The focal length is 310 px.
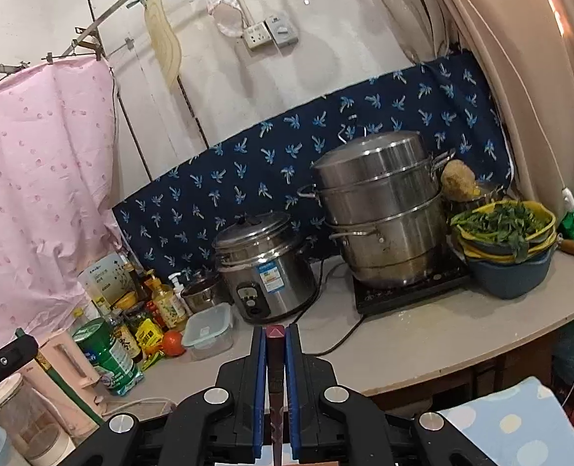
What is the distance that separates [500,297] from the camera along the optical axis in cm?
51.7

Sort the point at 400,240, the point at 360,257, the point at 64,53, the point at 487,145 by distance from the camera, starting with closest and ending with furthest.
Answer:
the point at 400,240, the point at 360,257, the point at 487,145, the point at 64,53

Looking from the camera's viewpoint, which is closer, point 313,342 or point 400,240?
point 400,240

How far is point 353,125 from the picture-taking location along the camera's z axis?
2.935 feet

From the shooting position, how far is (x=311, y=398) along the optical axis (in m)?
0.07

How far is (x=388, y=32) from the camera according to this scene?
0.89 meters

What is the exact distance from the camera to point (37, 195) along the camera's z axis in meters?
0.76

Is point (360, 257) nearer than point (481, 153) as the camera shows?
Yes

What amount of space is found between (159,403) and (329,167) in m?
0.64

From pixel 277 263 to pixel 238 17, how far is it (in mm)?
716

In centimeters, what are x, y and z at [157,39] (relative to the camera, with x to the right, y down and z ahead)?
(-40.9, -64.4, 79.2)

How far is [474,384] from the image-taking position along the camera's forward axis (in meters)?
0.58

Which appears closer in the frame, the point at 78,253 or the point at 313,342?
the point at 313,342

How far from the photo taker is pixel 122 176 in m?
1.16

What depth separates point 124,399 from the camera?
65.3cm

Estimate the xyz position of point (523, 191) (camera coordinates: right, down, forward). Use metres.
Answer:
(0.731, -0.147, 0.736)

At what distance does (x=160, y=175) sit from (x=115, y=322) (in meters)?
0.60

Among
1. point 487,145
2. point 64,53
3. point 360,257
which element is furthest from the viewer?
point 64,53

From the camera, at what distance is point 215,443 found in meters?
0.06

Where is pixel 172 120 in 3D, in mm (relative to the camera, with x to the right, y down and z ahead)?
(-437, -443, 1075)

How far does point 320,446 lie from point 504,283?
1.985ft

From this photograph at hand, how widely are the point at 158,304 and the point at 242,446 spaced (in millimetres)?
1000

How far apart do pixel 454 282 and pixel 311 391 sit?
0.64m
